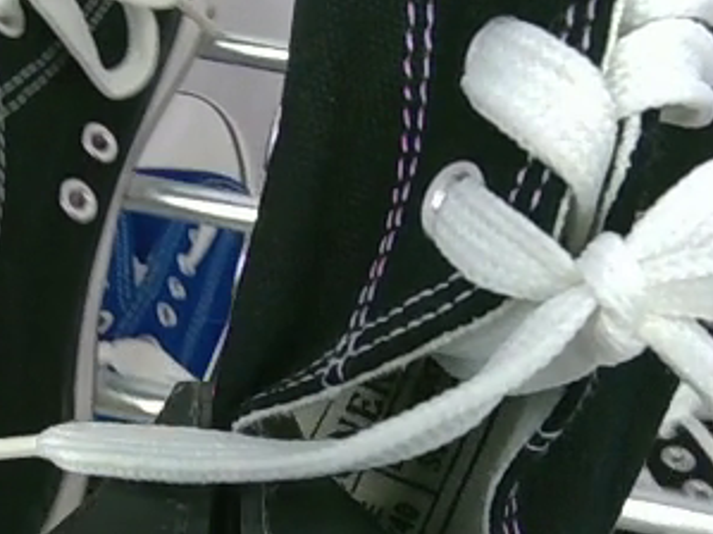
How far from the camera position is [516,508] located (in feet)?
0.431

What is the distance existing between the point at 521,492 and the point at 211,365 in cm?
20.1

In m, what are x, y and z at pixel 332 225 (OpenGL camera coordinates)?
(-0.003, 0.005, -0.117)

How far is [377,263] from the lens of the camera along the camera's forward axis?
4.60 inches

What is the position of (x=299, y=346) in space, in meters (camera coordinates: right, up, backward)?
(-0.008, -0.010, -0.120)

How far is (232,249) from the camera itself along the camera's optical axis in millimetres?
350

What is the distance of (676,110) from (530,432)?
0.143 ft

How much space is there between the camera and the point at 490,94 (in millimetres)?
109

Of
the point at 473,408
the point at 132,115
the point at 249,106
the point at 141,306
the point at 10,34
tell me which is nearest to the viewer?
the point at 473,408

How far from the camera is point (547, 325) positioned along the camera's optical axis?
10.1cm

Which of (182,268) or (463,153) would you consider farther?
(182,268)

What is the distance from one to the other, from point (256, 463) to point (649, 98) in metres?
0.059

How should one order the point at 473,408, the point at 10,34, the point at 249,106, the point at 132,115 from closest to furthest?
1. the point at 473,408
2. the point at 10,34
3. the point at 132,115
4. the point at 249,106

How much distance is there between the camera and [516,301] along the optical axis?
0.108 metres

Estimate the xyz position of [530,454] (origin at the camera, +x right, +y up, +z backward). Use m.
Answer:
(0.023, -0.025, -0.128)

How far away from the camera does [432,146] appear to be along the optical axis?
114 mm

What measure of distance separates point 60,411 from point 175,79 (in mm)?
88

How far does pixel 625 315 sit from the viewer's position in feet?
0.328

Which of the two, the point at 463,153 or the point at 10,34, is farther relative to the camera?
the point at 10,34

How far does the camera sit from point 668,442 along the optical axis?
1.061 ft

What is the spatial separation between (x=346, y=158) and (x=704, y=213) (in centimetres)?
4.0

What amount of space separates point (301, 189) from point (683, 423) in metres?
0.251

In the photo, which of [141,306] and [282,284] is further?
[141,306]
